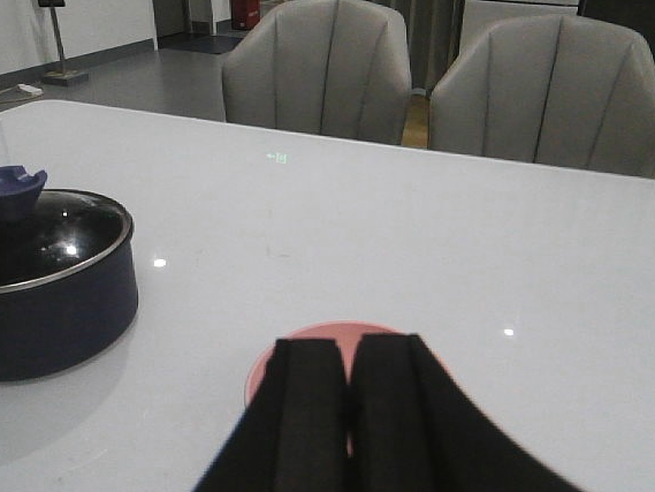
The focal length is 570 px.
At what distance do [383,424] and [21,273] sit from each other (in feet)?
1.306

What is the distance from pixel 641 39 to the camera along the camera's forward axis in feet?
3.778

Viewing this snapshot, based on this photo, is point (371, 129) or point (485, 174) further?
point (371, 129)

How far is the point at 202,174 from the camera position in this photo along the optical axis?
2.655ft

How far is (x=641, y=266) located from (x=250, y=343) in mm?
428

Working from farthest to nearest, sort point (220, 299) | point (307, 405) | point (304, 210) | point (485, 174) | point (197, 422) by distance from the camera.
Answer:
point (485, 174) > point (304, 210) > point (220, 299) > point (197, 422) > point (307, 405)

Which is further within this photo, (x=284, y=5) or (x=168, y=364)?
(x=284, y=5)

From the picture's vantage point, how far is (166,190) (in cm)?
76.0

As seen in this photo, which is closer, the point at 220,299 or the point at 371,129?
the point at 220,299

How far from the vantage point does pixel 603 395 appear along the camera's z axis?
0.445m

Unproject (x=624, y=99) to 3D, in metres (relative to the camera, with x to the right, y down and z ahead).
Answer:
(0.596, -0.294, 1.130)

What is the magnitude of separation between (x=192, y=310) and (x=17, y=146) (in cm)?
55.1

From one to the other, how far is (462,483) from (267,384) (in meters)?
0.037

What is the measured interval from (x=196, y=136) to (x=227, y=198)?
0.258m

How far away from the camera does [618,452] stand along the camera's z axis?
0.398 metres

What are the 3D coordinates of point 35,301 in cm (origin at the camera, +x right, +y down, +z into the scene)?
(-20.7, 3.9, 40.9)

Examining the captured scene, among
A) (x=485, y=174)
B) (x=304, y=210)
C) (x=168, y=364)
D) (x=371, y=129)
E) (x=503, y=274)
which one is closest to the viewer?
(x=168, y=364)

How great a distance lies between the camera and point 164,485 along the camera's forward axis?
0.368 meters

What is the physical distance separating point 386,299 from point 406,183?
290 mm

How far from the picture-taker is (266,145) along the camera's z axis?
3.019 ft

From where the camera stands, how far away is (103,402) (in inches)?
16.86

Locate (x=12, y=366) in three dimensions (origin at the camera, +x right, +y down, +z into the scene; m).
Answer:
(-0.235, 0.090, 0.434)

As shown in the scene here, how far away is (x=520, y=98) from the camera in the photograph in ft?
4.090
